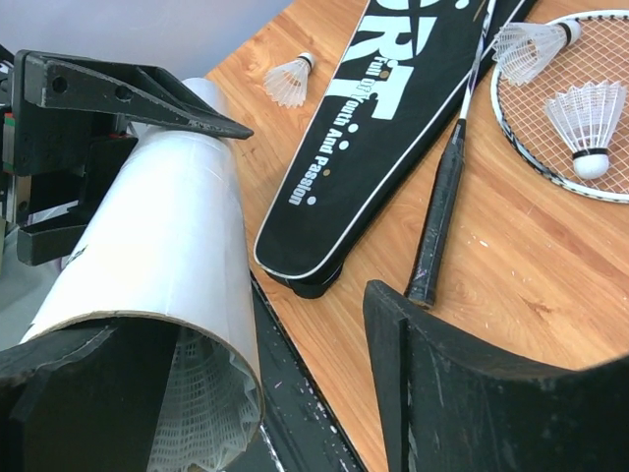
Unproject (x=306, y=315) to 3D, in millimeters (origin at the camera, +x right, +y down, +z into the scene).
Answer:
(-9, 84, 450)

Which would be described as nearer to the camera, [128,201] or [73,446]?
[73,446]

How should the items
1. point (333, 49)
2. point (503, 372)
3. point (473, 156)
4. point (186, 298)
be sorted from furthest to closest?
1. point (333, 49)
2. point (473, 156)
3. point (186, 298)
4. point (503, 372)

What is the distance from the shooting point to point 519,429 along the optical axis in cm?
5.4

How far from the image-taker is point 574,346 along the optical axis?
35.3 centimetres

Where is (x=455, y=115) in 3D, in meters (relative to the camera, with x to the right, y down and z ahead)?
(0.158, -0.136, 0.483)

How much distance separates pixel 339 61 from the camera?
0.569 m

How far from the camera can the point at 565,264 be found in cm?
38.2

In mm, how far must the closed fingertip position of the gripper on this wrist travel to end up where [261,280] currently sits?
344

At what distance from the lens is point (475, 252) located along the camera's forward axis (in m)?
0.414

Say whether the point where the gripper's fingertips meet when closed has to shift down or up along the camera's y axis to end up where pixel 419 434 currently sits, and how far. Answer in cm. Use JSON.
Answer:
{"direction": "down", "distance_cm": 2.2}

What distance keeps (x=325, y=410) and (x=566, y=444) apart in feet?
1.263

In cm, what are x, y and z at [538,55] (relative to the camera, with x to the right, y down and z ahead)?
(22.4, -18.1, 43.4)

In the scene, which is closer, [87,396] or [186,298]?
[87,396]

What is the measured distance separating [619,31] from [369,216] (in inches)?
12.66

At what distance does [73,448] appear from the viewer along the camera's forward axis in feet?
0.245

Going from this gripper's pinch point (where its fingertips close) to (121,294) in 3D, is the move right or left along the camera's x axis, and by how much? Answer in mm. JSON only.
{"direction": "left", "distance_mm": 32}

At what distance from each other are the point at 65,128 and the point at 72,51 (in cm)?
49.7

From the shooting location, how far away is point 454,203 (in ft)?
1.452

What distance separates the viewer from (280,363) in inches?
17.23

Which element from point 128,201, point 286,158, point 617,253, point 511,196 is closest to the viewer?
point 128,201

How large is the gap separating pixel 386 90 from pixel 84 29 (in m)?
0.446

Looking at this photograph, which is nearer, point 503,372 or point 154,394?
point 503,372

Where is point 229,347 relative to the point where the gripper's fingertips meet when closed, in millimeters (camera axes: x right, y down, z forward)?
(-6, 11, -43)

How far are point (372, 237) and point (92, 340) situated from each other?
39.0 centimetres

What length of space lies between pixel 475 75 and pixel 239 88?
0.346 metres

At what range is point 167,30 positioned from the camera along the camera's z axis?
0.648 metres
